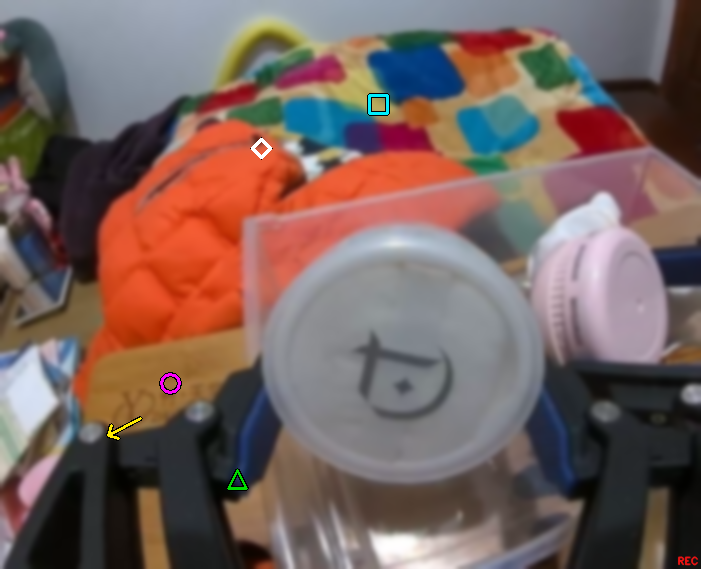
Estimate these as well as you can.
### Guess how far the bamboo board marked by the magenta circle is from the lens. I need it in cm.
21.4 cm

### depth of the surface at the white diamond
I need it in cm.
34.2 cm

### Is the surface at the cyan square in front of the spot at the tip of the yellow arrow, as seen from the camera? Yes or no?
no

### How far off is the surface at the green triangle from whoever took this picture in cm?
7.2 cm

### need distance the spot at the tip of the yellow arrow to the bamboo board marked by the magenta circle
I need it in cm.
15.5 cm

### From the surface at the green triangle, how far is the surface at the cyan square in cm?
69.7 cm

